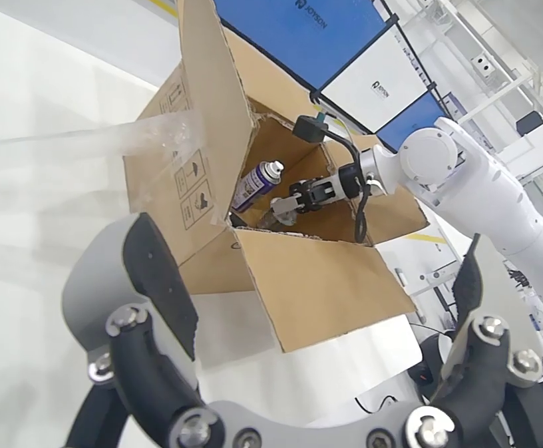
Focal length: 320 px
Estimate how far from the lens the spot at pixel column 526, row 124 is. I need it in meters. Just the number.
5.03
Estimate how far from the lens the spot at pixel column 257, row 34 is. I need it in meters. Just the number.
2.61
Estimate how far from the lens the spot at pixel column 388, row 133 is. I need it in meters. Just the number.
4.20
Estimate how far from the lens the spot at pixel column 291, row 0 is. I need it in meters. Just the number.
2.43
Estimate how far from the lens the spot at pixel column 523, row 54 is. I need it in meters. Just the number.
5.05
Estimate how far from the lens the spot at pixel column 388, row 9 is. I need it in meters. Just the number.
2.70
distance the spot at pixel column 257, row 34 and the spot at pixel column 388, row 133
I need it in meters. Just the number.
2.37
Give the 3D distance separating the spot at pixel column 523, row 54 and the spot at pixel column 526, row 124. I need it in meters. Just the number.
1.32
